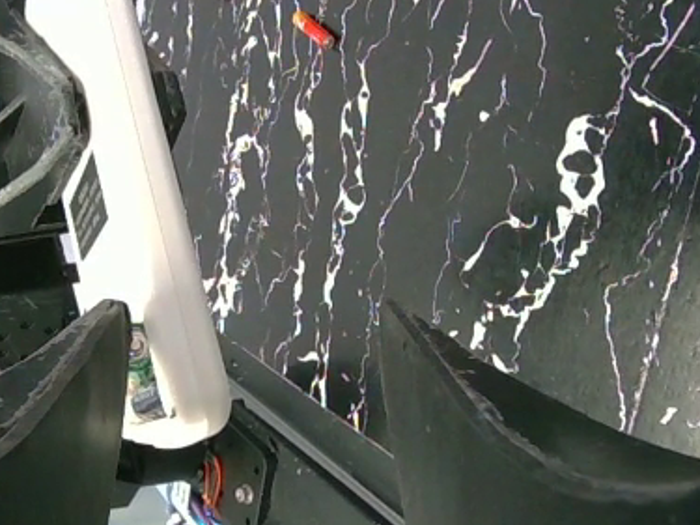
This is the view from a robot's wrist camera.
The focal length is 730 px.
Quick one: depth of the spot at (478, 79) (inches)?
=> It's 15.1 in away.
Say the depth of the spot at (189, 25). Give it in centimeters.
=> Looks like 64.2 cm.
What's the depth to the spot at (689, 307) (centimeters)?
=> 30.1 cm from the camera.
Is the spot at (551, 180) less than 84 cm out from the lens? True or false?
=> true
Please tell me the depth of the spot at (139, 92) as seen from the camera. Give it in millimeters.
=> I'd estimate 159 mm.
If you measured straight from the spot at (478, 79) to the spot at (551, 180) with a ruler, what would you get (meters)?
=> Estimated: 0.071 m.
